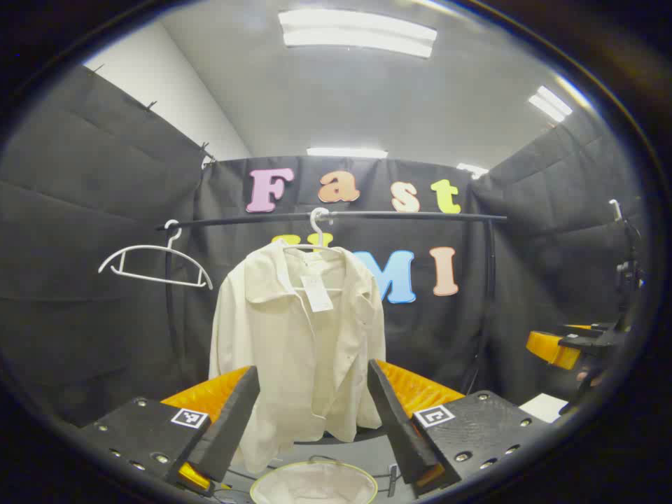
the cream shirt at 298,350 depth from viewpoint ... 383 mm
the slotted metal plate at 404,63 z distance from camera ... No slotted metal plate in view
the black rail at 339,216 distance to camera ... 500 mm
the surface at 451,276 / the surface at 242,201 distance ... 1322 mm
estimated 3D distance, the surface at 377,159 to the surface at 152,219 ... 1412 mm
